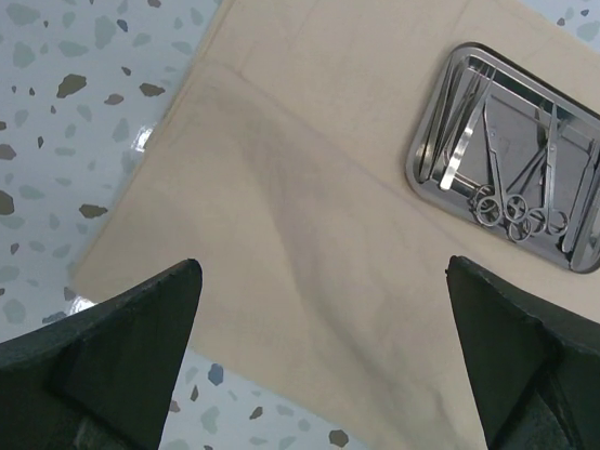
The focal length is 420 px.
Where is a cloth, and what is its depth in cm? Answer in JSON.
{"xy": [270, 180], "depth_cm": 36.4}
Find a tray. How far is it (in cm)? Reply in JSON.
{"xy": [595, 163], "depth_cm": 44.9}
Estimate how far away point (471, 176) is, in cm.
40.9
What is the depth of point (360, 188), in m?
0.38
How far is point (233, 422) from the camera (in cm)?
34.7
